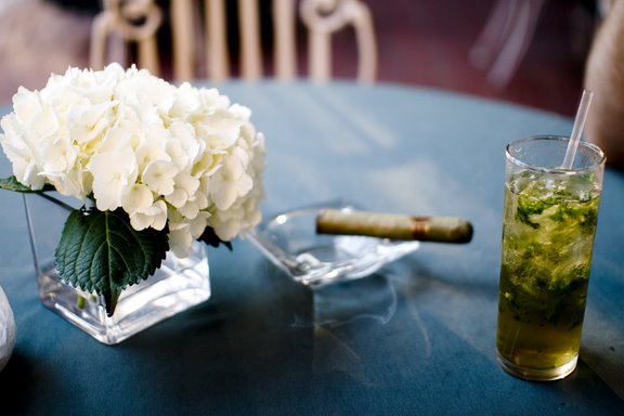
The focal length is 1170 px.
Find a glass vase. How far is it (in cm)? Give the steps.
Position in the image: (132, 301)
Edges: (33, 249), (193, 306)
Span in pixels = √((193 - 33)² + (306 - 249)²) = 170 px
Real span ≈ 11.8 cm
Depth = focal length · real span / span in pixels = 1170 · 11.8 / 170 = 81.2 cm
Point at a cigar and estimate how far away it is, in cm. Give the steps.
Position in the image: (394, 225)
Edges: (316, 220), (471, 232)
Span in pixels = √((471 - 316)² + (232 - 220)²) = 155 px
Real span ≈ 11.5 cm
Depth = focal length · real span / span in pixels = 1170 · 11.5 / 155 = 86.8 cm
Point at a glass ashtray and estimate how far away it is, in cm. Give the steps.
Position in the image: (322, 249)
Edges: (250, 236), (415, 249)
Span in pixels = √((415 - 250)² + (249 - 236)²) = 166 px
Real span ≈ 12.8 cm
Depth = focal length · real span / span in pixels = 1170 · 12.8 / 166 = 90.2 cm
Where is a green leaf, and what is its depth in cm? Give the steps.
Position in the image: (107, 252)
Edges: (56, 250), (165, 256)
Span in pixels = √((165 - 56)² + (256 - 250)²) = 109 px
Real span ≈ 6.9 cm
Depth = focal length · real span / span in pixels = 1170 · 6.9 / 109 = 74.1 cm
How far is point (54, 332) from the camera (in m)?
0.802
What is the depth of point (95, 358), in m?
0.775
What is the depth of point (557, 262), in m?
0.723
